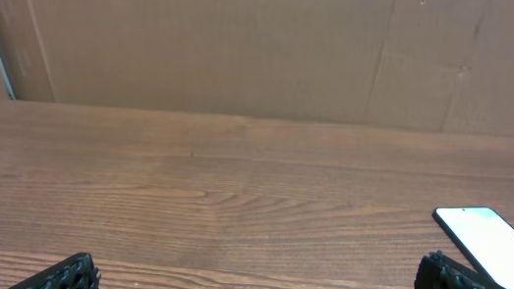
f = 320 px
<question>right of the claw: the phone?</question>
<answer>Yes</answer>
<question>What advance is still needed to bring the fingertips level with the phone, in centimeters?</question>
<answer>17.3</answer>
